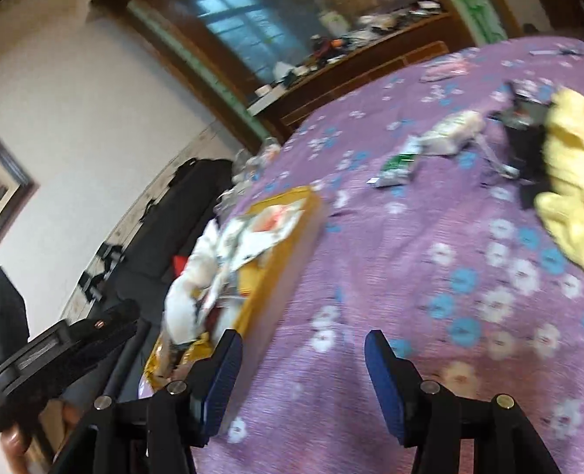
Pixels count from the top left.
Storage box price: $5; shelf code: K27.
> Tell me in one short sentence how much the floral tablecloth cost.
I can't tell from the photo what the tablecloth cost.
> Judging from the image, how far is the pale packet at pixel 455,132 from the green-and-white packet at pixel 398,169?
I get 0.077 m.
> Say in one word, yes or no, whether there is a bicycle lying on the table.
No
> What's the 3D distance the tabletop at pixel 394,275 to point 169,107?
Looks like 1.906 m.
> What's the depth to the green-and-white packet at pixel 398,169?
The green-and-white packet at pixel 398,169 sits about 0.258 m away.
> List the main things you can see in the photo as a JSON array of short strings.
["purple floral tablecloth", "open box of assorted items", "small packets", "yellow cloth", "black gripper parts", "dark chair"]
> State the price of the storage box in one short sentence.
The storage box costs $5.
